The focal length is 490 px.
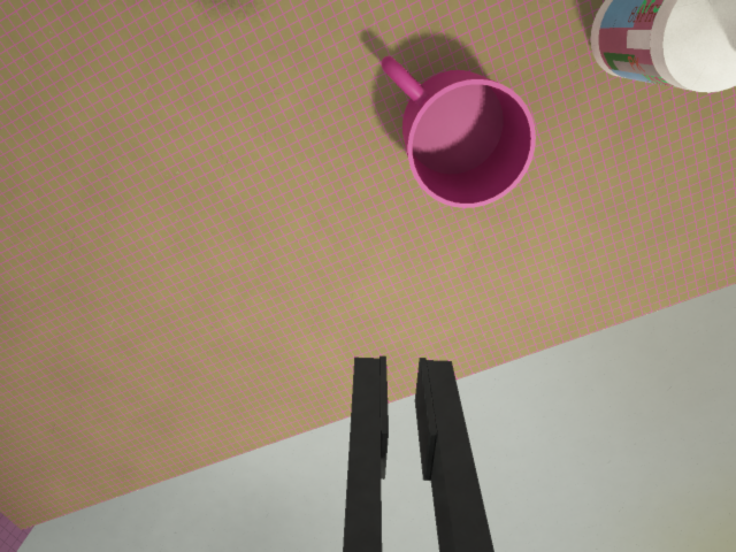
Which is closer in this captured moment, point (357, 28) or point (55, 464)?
point (357, 28)

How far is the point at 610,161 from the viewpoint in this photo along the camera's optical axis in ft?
1.346

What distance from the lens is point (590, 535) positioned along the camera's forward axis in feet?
5.558

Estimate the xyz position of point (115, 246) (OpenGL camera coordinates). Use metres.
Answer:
(-0.235, 0.027, -0.454)

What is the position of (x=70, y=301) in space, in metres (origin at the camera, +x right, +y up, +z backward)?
(-0.293, -0.026, -0.482)

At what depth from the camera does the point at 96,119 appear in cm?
40.3

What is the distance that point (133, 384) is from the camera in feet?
1.728

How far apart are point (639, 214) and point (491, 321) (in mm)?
162

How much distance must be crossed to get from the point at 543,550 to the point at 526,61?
184.2cm

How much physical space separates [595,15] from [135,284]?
455 millimetres

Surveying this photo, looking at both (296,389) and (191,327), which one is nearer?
(191,327)

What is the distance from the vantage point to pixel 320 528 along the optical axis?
67.15 inches

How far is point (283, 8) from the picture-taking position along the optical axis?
0.365m

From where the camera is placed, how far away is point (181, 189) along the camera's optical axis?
16.86 inches

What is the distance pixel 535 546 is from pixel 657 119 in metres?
1.755

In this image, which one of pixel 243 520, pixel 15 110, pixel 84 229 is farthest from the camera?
pixel 243 520

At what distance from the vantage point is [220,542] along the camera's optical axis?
175.0 centimetres
